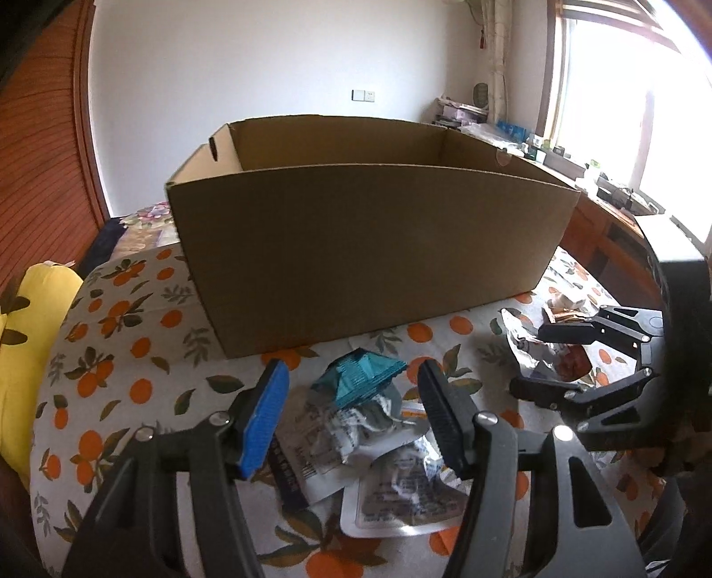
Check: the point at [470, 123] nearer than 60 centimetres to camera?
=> No.
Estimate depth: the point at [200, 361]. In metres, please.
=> 0.166 metres.
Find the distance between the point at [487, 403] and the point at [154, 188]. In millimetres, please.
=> 2152 millimetres.
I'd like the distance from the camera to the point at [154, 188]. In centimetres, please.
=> 145.2 centimetres.
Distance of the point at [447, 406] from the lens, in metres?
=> 0.081 metres.
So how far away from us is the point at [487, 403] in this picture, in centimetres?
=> 15.8 centimetres.
